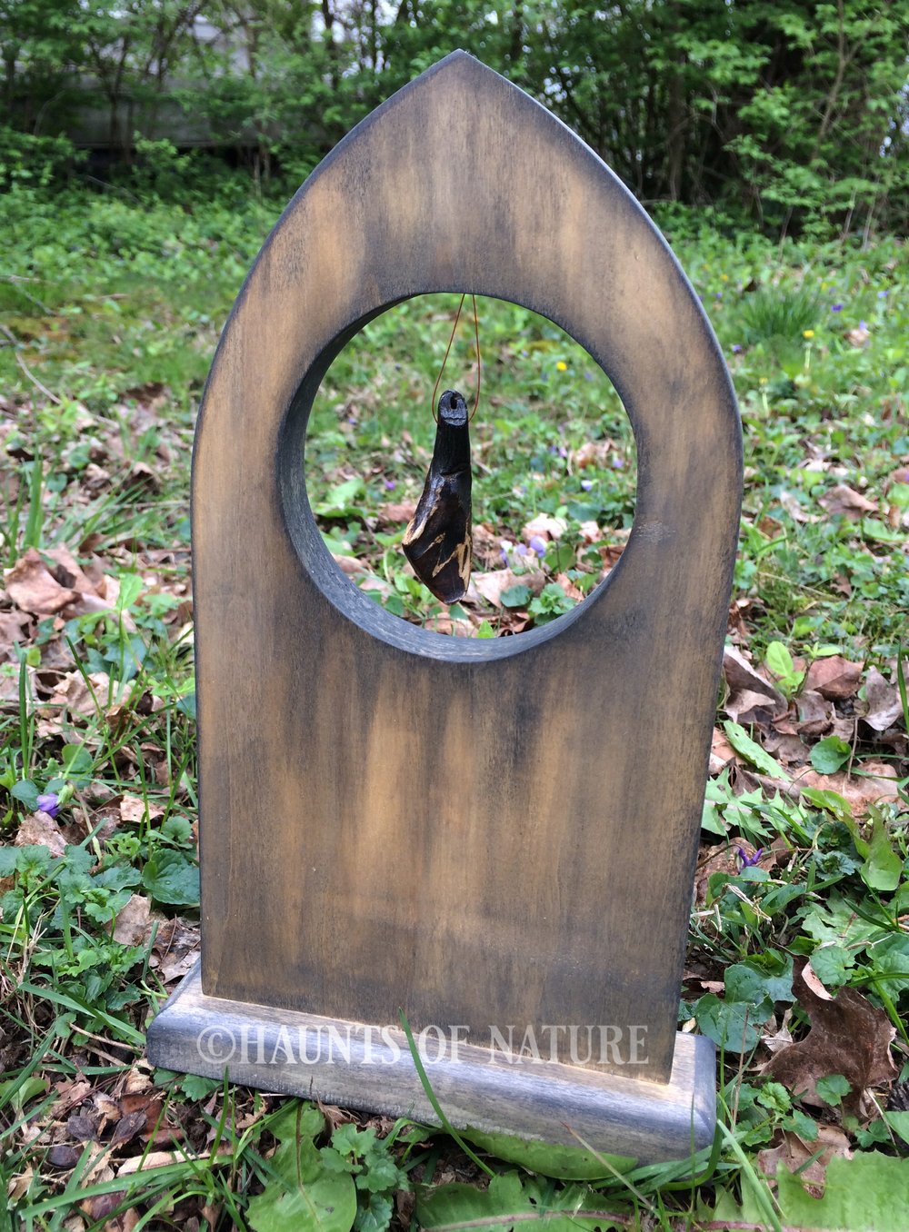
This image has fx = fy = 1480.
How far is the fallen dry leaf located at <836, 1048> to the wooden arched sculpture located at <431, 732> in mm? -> About 210 mm
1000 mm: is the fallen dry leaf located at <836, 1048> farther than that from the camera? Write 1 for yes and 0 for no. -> 0
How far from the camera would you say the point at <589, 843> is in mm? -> About 562 mm
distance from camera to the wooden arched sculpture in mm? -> About 567 mm
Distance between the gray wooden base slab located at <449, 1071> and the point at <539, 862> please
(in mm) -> About 95 mm
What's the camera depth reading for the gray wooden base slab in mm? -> About 589 mm
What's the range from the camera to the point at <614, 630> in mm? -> About 538 mm
